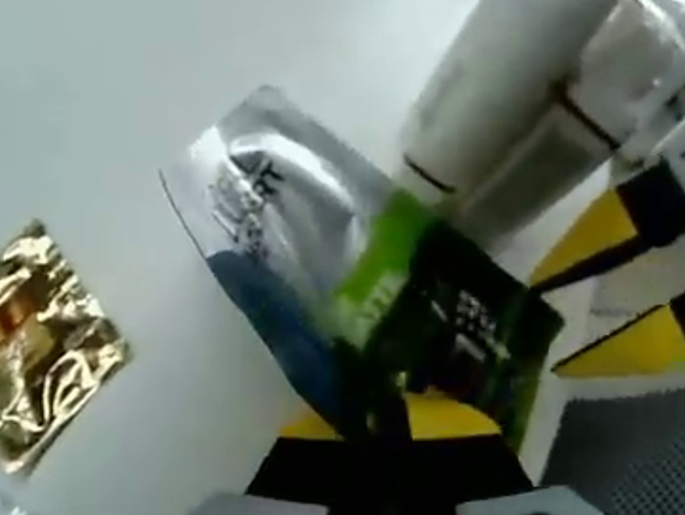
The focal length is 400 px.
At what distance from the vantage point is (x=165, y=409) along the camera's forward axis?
107mm

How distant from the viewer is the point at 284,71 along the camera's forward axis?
0.187m

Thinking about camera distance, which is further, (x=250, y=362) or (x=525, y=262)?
(x=525, y=262)

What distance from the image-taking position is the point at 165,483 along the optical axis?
9.7 centimetres

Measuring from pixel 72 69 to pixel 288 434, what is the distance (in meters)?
0.188

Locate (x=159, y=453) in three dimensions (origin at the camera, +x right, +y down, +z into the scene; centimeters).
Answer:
(-5.5, 5.9, 10.1)

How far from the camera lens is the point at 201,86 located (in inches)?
6.55

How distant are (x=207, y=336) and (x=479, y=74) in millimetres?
114

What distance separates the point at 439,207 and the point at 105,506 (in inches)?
6.11

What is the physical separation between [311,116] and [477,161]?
87mm

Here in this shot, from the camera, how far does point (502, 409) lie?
136mm

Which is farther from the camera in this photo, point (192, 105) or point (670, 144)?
point (192, 105)

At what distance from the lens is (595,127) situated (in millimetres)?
99

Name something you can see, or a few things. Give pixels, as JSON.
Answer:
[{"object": "white table", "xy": [16, 44]}, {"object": "gold foil sachet", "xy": [25, 347]}]

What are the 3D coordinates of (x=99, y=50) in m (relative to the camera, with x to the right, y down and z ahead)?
(-0.128, -0.102, 0.158)

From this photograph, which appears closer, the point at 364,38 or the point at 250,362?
the point at 250,362

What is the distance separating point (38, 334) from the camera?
0.102m

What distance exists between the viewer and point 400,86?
20.9 centimetres
